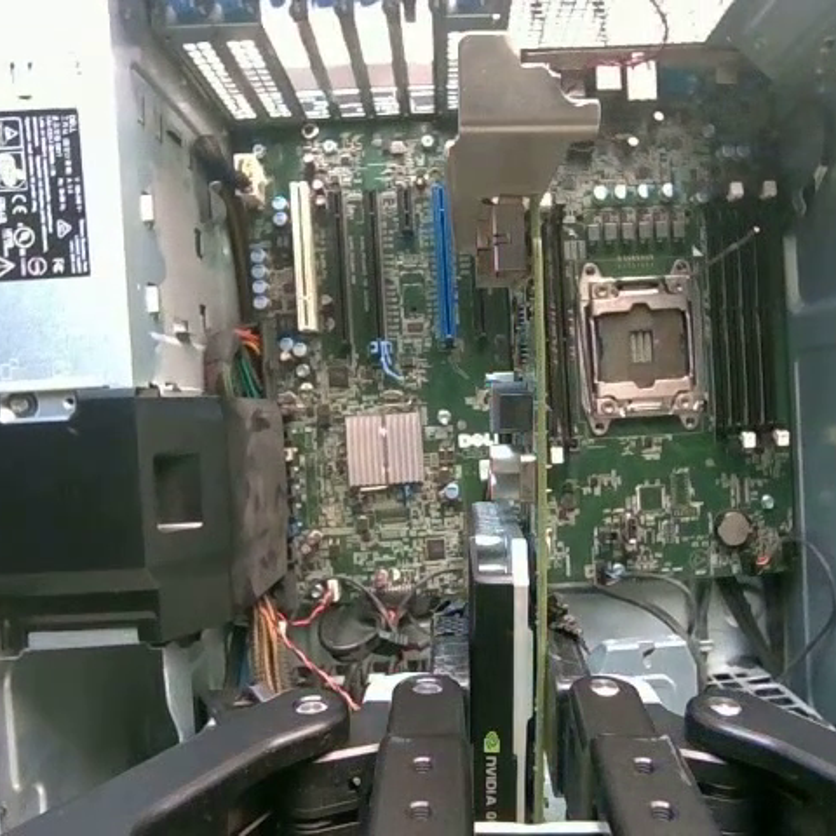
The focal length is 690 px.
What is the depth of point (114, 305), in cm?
26.1
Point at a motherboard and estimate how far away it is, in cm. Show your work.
Location: (399, 366)
Edge pixels: (261, 368), (781, 318)
Size in pixels = sqrt((781 - 261)^2 + (368 - 318)^2) = 522 px
Real size ≈ 30.9 cm
Depth = focal length * real size / size in pixels = 690 * 30.9 / 522 = 40.8 cm
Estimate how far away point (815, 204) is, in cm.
38.1
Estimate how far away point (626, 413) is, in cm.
41.0
